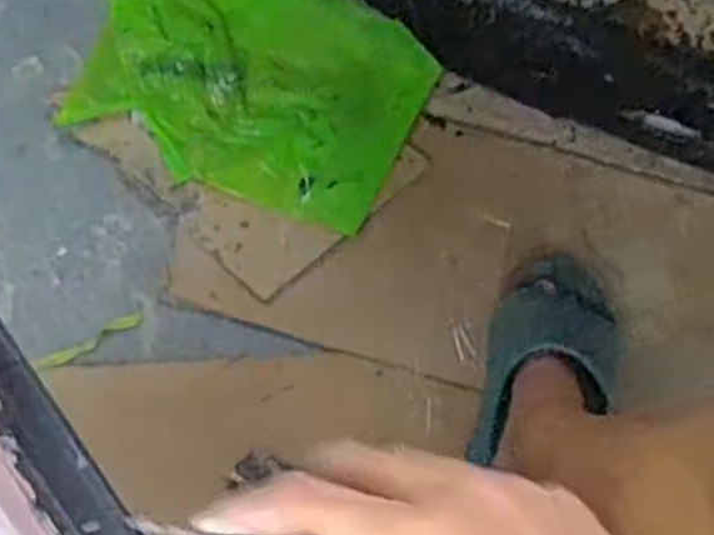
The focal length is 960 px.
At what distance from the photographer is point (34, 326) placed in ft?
2.788

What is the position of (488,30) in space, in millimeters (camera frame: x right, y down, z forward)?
(152, -279, 1160)

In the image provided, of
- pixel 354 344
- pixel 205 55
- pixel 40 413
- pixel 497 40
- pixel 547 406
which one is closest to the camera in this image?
pixel 40 413

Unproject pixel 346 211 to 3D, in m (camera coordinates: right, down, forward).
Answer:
(-0.011, -0.056, 0.969)

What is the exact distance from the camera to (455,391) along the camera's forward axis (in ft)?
2.856

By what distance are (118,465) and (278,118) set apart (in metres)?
0.401

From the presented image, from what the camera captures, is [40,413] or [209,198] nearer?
[40,413]

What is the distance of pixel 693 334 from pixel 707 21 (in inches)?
17.89

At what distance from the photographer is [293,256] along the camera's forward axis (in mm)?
931

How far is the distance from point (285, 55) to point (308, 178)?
0.167m

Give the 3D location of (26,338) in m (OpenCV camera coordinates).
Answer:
(-0.301, 0.064, 0.843)

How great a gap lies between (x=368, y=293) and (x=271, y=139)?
0.193 m

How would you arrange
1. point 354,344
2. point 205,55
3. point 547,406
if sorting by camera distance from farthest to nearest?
point 205,55, point 354,344, point 547,406

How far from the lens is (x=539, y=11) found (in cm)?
117.0

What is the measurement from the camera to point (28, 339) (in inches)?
33.18

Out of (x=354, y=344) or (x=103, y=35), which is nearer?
(x=354, y=344)

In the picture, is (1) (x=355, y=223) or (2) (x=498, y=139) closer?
(1) (x=355, y=223)

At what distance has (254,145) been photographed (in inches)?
38.56

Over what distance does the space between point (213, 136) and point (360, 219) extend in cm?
17.4

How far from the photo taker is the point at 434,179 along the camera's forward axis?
3.376 ft

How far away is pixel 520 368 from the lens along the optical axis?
0.817 metres

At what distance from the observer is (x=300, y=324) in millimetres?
903

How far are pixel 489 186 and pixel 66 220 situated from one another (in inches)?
17.34
